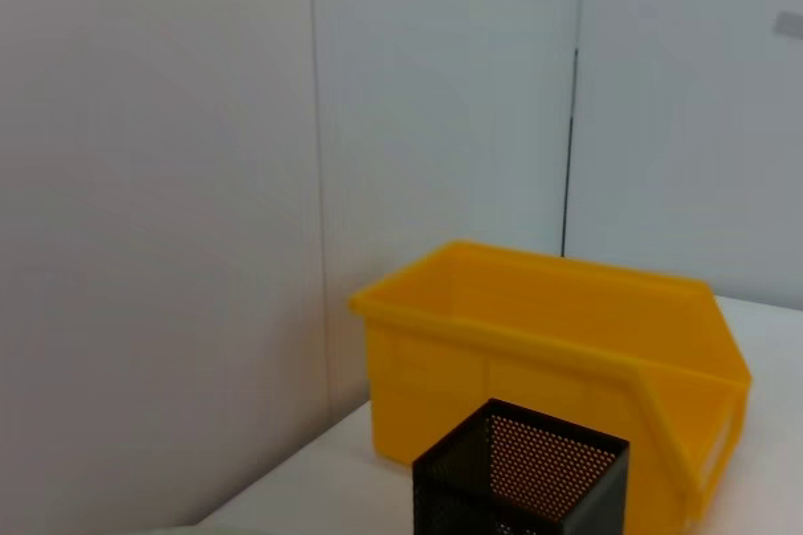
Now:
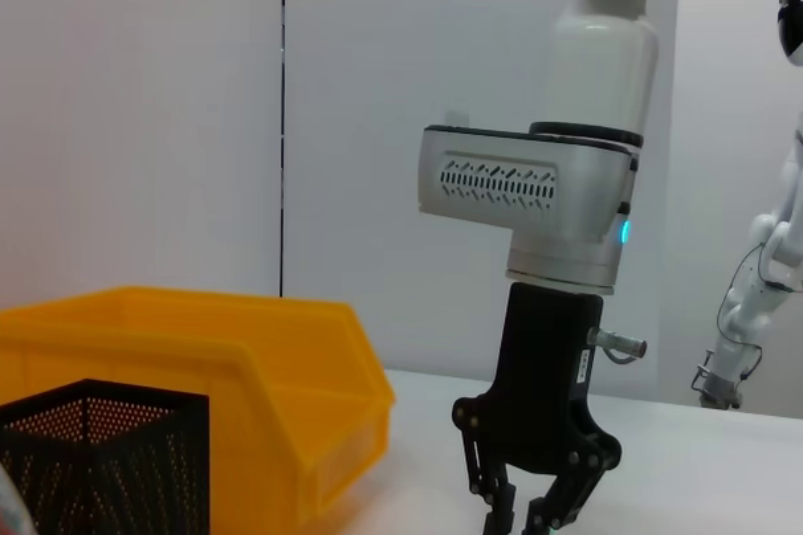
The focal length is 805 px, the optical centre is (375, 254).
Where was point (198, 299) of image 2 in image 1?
[531, 263]
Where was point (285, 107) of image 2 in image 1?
[577, 9]
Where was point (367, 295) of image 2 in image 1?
[661, 213]
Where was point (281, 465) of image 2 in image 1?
[670, 479]
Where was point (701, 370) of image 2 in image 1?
out of view
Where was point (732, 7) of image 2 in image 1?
out of view
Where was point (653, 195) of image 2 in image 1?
out of view
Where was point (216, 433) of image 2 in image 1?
hidden
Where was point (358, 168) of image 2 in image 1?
[659, 76]
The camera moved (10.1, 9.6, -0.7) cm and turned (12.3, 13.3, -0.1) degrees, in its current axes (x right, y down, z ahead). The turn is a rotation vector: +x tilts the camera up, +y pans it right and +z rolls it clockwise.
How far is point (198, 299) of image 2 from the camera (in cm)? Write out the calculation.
Match in image 1: (531, 263)
Lens distortion: small
With the camera's turn undone = (531, 263) rotated by (-12.3, -13.3, 0.1) degrees = (343, 438)
Parallax in x = 343 − 198 = 145 px
Pixels from centre = 343 − 375 = -32 px
Depth = (focal length × move right − pixels from centre × move ahead) / parallax = (805 × 10.1 − (-32) × (-0.7)) / 145 = (8130.5 − 22.4) / 145 = 8108.1 / 145 = 55.9 cm
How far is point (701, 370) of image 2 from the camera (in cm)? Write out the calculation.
Match in image 1: out of view, so can't triangulate
Depth by eye ≈ 201.0 cm
